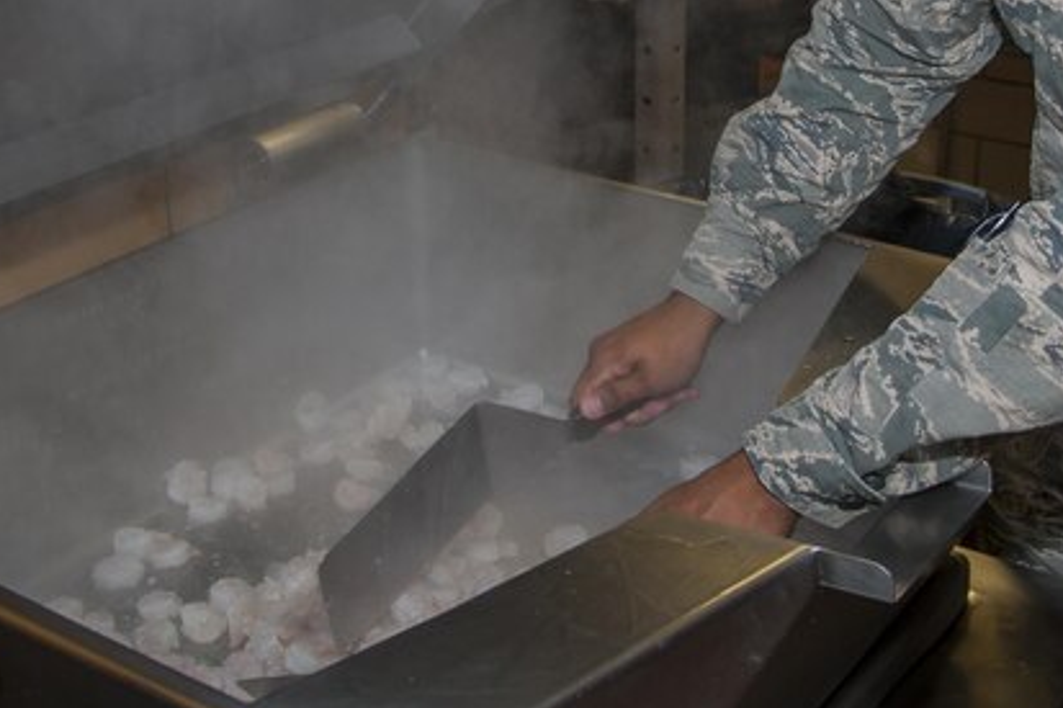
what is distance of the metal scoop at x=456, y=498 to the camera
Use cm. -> About 162.3 centimeters from the camera.
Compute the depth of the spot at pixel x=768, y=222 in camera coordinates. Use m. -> I'd say 1.625 meters.
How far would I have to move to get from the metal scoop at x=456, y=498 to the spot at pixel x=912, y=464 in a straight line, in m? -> Estimated: 0.432 meters.
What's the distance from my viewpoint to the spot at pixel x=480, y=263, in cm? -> Roughly 186.6 centimeters from the viewpoint.
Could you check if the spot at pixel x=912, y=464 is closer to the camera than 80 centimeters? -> No.
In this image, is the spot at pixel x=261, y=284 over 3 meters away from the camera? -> No.
